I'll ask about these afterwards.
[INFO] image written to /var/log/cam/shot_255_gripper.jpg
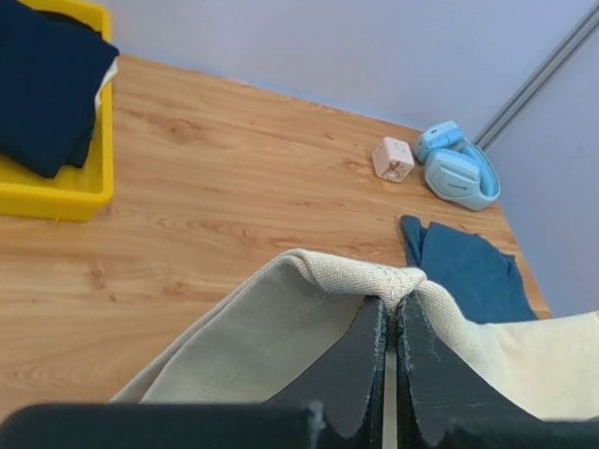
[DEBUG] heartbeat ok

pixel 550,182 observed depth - 1089 millimetres
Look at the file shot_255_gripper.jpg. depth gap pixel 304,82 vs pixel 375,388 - 989 millimetres
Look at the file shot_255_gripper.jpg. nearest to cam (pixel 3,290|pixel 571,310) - pixel 3,290
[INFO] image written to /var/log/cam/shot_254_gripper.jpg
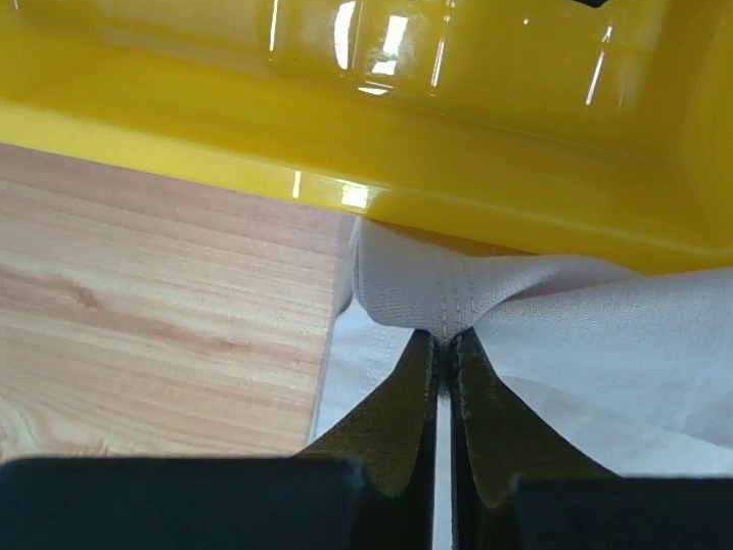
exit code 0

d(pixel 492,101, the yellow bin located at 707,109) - 67 millimetres
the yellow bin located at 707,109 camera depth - 186 millimetres
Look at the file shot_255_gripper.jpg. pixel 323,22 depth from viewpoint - 964 millimetres
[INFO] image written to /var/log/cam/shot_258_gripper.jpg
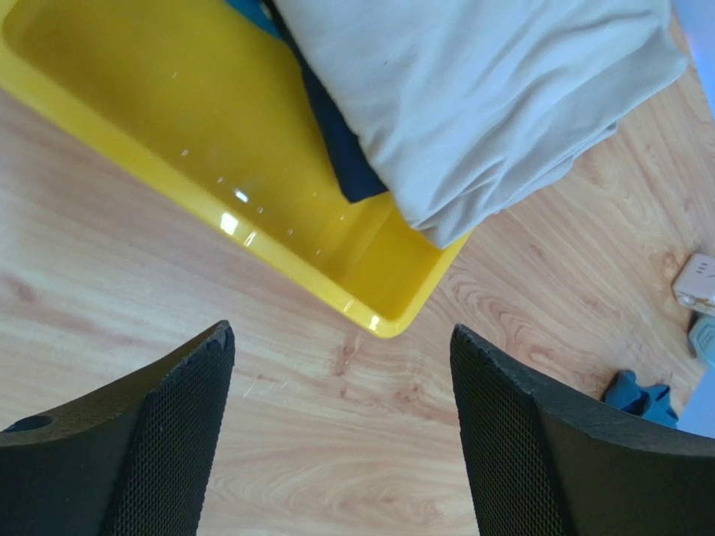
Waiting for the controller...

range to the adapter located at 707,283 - 631 millimetres
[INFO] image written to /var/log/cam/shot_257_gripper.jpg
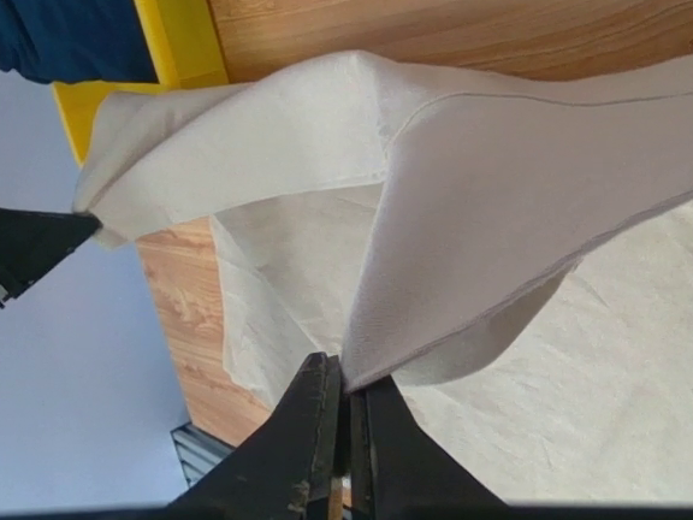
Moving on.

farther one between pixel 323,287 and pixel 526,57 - pixel 323,287
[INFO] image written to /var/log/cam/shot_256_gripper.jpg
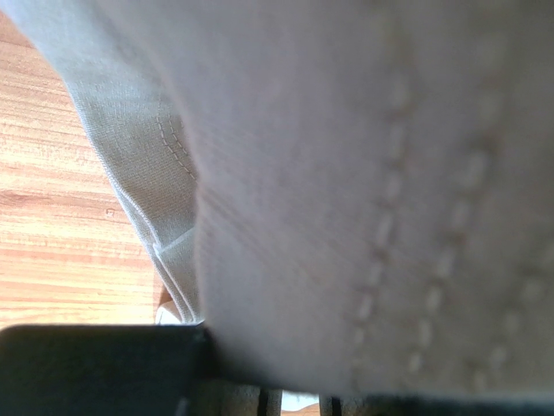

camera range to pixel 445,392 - 30 millimetres
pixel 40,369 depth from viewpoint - 32 millimetres
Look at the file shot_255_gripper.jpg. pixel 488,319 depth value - 881 millimetres
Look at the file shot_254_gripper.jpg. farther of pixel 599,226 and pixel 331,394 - pixel 331,394
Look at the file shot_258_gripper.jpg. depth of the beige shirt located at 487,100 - 238 millimetres
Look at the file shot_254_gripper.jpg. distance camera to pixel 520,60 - 204 millimetres
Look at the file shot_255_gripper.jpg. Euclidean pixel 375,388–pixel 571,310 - 1050 millimetres
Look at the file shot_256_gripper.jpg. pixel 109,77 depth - 104 millimetres
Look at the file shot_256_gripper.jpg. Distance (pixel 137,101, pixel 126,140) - 13 millimetres
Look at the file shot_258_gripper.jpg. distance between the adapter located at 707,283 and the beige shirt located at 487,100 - 561 millimetres
